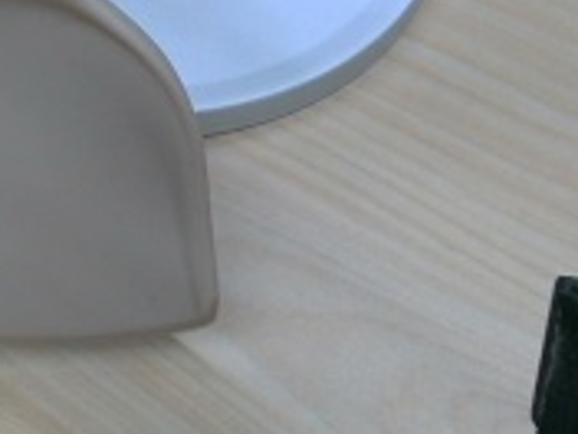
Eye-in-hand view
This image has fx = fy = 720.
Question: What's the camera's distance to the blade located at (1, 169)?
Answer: It's roughly 16.4 cm from the lens.

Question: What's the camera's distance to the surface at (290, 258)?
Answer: It's roughly 21.5 cm from the lens.

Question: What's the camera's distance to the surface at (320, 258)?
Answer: It's roughly 21.6 cm from the lens.

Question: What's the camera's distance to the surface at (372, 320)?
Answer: It's roughly 20.8 cm from the lens.

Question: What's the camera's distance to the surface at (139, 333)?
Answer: It's roughly 19.7 cm from the lens.

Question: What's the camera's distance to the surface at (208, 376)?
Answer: It's roughly 19.4 cm from the lens.

